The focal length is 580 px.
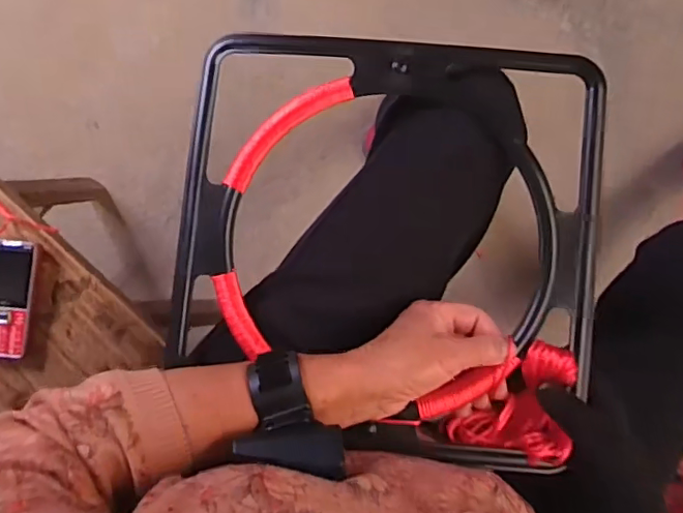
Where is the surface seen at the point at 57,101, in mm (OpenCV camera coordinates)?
(-464, -253, 955)

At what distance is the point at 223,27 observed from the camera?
970 millimetres

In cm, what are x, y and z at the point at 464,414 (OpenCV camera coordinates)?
(9.3, 11.9, 44.2)

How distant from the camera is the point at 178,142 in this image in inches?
39.58

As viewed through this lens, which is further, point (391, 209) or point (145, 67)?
point (145, 67)

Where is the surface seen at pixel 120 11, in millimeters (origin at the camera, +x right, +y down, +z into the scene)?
(-353, -391, 935)

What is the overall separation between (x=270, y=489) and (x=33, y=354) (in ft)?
1.464

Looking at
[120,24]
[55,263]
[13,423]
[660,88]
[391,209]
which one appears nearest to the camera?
[13,423]

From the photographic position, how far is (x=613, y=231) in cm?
99.7

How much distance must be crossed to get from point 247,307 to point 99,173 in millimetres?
631

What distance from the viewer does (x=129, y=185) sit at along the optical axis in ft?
3.243

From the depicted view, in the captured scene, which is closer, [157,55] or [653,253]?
[653,253]

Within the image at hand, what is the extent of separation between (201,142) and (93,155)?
0.569 meters

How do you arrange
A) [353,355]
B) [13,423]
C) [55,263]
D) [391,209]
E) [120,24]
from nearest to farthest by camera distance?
[13,423] < [353,355] < [391,209] < [55,263] < [120,24]

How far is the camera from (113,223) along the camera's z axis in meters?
0.962

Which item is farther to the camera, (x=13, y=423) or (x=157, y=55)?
(x=157, y=55)

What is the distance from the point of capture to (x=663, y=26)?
1003mm

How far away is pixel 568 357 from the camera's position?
16.86 inches

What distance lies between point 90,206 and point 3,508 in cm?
73.5

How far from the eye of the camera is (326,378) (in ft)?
1.302

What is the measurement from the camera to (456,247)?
0.491m

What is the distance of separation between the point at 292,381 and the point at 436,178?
0.206m

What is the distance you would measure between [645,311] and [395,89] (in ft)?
1.671
